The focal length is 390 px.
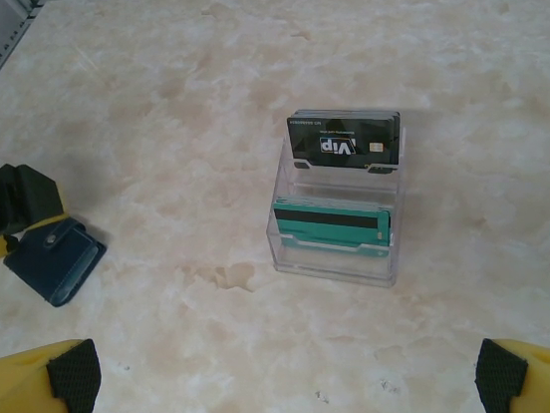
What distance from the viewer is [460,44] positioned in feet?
1.354

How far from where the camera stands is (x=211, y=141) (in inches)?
17.76

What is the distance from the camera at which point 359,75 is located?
1.420 feet

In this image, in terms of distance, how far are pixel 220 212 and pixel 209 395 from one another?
170 mm

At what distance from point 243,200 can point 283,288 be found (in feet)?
0.342

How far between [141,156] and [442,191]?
33.7cm

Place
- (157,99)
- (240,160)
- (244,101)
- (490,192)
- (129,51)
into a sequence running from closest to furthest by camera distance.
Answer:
(490,192) → (240,160) → (244,101) → (157,99) → (129,51)

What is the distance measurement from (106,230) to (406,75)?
36.8cm

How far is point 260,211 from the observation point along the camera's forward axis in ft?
1.283

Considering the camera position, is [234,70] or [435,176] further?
[234,70]

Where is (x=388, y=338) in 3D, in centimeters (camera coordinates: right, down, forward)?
(9.0, 10.5, 30.6)

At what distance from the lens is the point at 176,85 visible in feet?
1.677

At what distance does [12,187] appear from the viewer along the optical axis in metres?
0.356

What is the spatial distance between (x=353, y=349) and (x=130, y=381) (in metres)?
0.201

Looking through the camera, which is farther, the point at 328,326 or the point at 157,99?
the point at 157,99

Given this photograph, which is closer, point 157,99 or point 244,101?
point 244,101

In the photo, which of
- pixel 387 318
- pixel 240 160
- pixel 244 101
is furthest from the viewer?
pixel 244 101

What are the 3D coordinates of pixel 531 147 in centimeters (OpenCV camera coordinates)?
(22.9, -5.3, 34.1)

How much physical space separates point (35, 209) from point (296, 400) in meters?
0.280

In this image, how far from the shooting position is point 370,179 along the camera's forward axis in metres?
0.348

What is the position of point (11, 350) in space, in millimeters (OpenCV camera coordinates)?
(-268, 147, 401)

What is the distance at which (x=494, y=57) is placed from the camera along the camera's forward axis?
39.4 centimetres

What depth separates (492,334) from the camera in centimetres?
28.6
